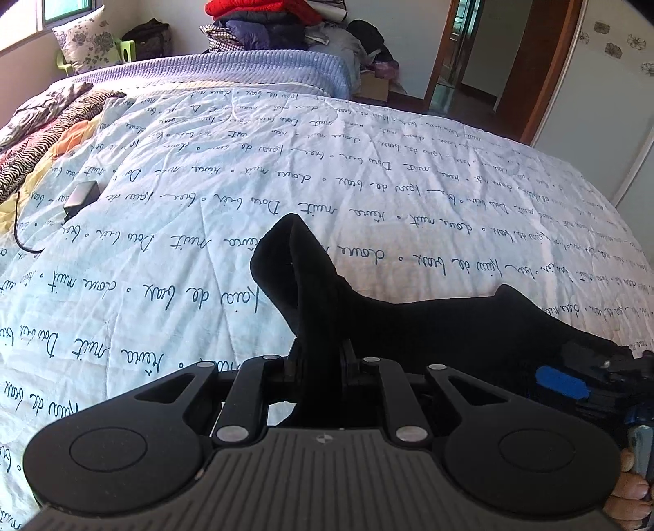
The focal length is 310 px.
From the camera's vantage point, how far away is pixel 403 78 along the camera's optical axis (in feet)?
6.773

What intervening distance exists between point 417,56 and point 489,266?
7.887 feet

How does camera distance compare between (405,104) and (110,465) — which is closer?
(110,465)

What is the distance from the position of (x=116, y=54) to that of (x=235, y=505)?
2.533 metres

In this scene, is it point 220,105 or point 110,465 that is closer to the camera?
point 110,465

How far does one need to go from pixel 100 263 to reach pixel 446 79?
4.263 metres

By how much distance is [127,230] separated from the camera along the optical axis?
0.934ft

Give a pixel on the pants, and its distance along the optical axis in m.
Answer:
[408,326], 0.232 m

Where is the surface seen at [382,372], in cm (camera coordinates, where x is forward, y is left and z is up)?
(9.1, -1.9, -3.1)

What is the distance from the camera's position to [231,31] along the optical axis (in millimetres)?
1279

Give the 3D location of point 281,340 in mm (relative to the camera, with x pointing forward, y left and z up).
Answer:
(238, 32, -54)

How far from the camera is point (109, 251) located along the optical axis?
0.265 meters

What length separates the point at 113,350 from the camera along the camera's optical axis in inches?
8.13

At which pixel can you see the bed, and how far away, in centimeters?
(204, 171), 36.6 centimeters

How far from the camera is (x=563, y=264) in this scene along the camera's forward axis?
34.3 centimetres

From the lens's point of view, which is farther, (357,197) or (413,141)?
(413,141)

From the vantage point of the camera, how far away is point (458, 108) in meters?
2.677

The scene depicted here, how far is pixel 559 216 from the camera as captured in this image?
429 mm

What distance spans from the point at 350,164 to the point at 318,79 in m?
0.602
